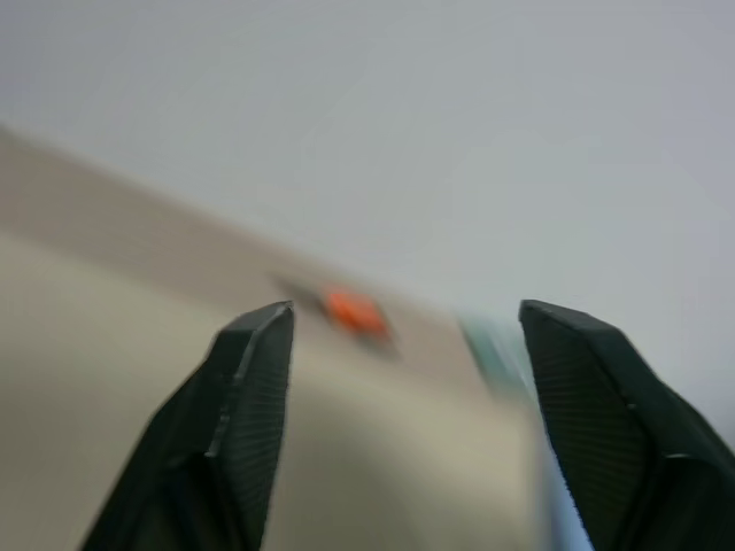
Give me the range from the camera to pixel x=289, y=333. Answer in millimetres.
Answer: 99
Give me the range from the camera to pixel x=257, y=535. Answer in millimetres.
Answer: 70
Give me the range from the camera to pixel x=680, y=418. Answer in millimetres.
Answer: 61
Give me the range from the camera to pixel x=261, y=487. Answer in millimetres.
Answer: 73
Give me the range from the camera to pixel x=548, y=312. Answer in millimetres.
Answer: 89
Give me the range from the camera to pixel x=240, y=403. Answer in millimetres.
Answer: 65
